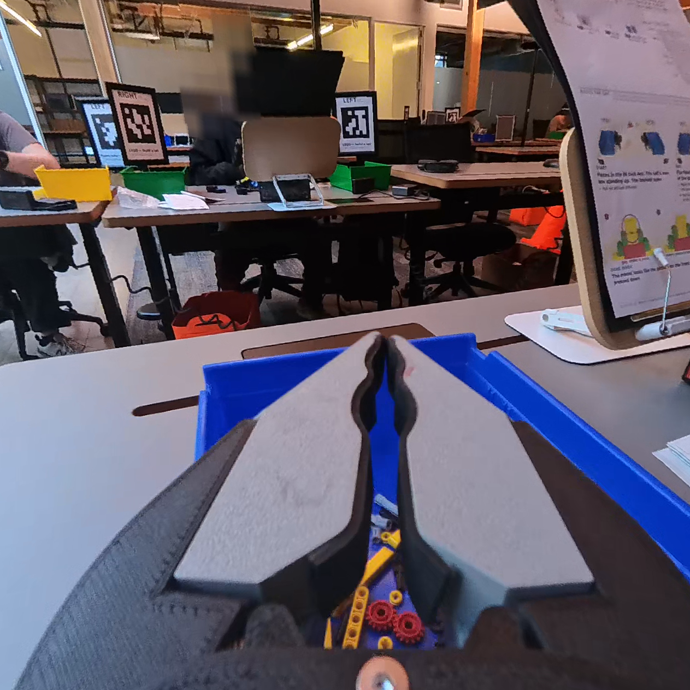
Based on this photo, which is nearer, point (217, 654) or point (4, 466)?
point (217, 654)

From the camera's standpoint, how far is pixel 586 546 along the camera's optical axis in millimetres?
63

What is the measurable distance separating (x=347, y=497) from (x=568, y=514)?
0.038 meters

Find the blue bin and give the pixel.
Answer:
(601, 470)

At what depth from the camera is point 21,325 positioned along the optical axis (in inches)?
86.81

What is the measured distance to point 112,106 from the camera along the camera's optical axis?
6.956ft

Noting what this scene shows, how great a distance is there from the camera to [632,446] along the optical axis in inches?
14.58

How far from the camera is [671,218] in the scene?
0.472 meters

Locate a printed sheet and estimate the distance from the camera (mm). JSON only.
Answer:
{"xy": [658, 172], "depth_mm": 469}

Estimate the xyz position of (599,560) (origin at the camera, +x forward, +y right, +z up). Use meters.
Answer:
(0.061, 0.039, -0.033)

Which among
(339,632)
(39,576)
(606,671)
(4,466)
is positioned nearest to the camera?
(606,671)

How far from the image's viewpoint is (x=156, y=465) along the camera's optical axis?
381 mm

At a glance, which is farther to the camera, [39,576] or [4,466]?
[4,466]

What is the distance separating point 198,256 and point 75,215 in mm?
2352

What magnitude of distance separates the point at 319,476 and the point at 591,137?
0.493 meters

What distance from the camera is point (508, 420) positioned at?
91 mm

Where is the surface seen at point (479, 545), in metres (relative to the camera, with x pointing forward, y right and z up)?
(0.065, 0.022, -0.032)

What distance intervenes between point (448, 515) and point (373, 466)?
0.978 feet

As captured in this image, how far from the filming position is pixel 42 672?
0.181ft
